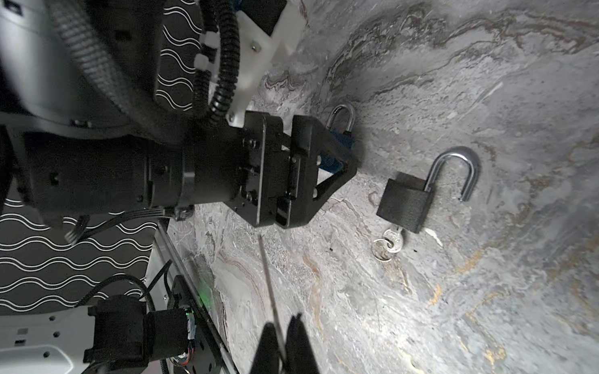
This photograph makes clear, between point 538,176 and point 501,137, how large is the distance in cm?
2.8

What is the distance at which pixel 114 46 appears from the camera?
8.8 centimetres

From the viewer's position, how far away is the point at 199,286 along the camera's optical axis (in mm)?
438

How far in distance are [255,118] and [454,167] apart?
0.14 metres

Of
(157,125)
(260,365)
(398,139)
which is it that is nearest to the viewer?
(260,365)

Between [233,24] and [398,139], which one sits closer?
[233,24]

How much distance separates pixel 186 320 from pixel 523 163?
1.426 ft

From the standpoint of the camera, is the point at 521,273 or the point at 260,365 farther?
the point at 521,273

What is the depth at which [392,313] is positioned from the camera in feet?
0.67

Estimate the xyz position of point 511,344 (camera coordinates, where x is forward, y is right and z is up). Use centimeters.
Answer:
(15.5, 11.4, -7.9)

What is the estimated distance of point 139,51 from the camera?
95 mm

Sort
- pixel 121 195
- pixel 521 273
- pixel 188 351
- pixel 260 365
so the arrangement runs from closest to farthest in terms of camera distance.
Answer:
pixel 260 365, pixel 121 195, pixel 521 273, pixel 188 351

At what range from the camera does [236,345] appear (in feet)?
1.11

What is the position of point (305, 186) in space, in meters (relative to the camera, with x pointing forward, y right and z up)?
(0.171, 0.003, 0.001)

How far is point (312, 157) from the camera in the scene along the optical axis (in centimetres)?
17.0

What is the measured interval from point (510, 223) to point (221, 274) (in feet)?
1.13

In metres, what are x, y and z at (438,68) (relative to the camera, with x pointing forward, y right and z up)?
(0.203, 0.101, 0.081)

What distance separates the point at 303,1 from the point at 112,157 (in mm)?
306

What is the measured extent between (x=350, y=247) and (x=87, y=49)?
211mm

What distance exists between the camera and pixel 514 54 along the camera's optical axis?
17.1cm

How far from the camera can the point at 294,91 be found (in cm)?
32.5

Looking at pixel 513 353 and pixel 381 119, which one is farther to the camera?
pixel 381 119

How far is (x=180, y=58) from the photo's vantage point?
57.2cm
